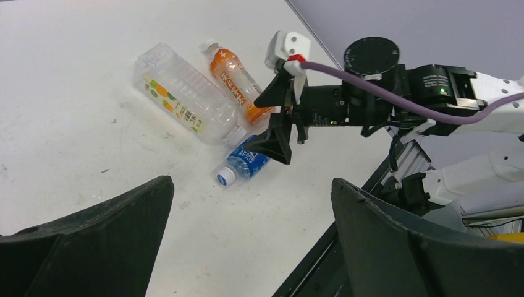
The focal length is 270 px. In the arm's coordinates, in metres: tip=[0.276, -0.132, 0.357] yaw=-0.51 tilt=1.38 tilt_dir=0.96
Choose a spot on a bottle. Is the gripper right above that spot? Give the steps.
Bottle: pixel (168, 80)
Going straight down, the gripper lands at: (159, 249)
Offset right in the picture ~ -0.044 m (measured parallel to the ground, though from here the point appears right of the landing spot)
Offset up in the picture ~ 0.269 m
Picture right, in the arm's axes = (cos(yaw), sin(yaw)) = (cos(-0.51), sin(-0.51)) = (0.873, -0.488)
Picture up, in the arm's axes = (-sin(yaw), cos(yaw)) = (0.488, 0.873)
Move = offset right * picture right + offset up * picture up = -0.044 * (0.873, -0.488) + 0.269 * (0.488, 0.873) = (0.093, 0.256) m
New position = tip + move = (0.276, -0.132) + (0.093, 0.256) = (0.369, 0.124) m
Length of the move = sqrt(0.093**2 + 0.256**2) = 0.272 m
Lined up (within 0.02 m)? 0.272 >= 0.02, so no
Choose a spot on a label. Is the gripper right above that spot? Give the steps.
Label: pixel (155, 90)
Going straight down, the gripper lands at: (159, 249)
Offset right in the picture ~ -0.060 m
Offset up in the picture ~ 0.262 m
Picture right, in the arm's axes = (cos(yaw), sin(yaw)) = (cos(-0.51), sin(-0.51)) = (0.873, -0.488)
Picture up, in the arm's axes = (-sin(yaw), cos(yaw)) = (0.488, 0.873)
Move = offset right * picture right + offset up * picture up = -0.060 * (0.873, -0.488) + 0.262 * (0.488, 0.873) = (0.075, 0.258) m
New position = tip + move = (0.276, -0.132) + (0.075, 0.258) = (0.351, 0.126) m
Length of the move = sqrt(0.075**2 + 0.258**2) = 0.269 m
Lined up (within 0.02 m)? 0.269 >= 0.02, so no
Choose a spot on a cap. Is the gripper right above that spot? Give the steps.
Cap: pixel (233, 140)
Going straight down, the gripper lands at: (159, 249)
Offset right in the picture ~ 0.097 m
Offset up in the picture ~ 0.200 m
Picture right, in the arm's axes = (cos(yaw), sin(yaw)) = (cos(-0.51), sin(-0.51)) = (0.873, -0.488)
Picture up, in the arm's axes = (-sin(yaw), cos(yaw)) = (0.488, 0.873)
Move = offset right * picture right + offset up * picture up = 0.097 * (0.873, -0.488) + 0.200 * (0.488, 0.873) = (0.182, 0.127) m
New position = tip + move = (0.276, -0.132) + (0.182, 0.127) = (0.458, -0.005) m
Length of the move = sqrt(0.182**2 + 0.127**2) = 0.222 m
Lined up (within 0.02 m)? 0.222 >= 0.02, so no
